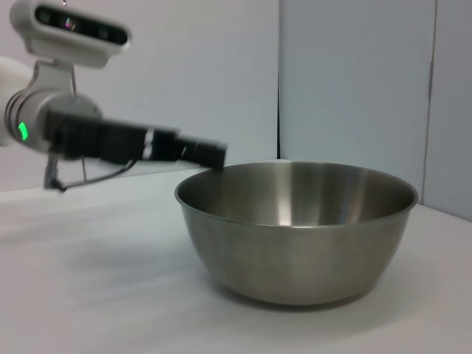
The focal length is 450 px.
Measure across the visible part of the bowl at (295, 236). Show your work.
True span ~ 18.1 cm
Edge pixels: (186, 226), (401, 240)
Span in pixels = sqrt((401 - 186)**2 + (240 - 226)**2) = 215 px
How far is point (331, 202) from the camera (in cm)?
49.9
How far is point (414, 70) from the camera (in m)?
0.628
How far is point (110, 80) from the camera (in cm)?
80.9
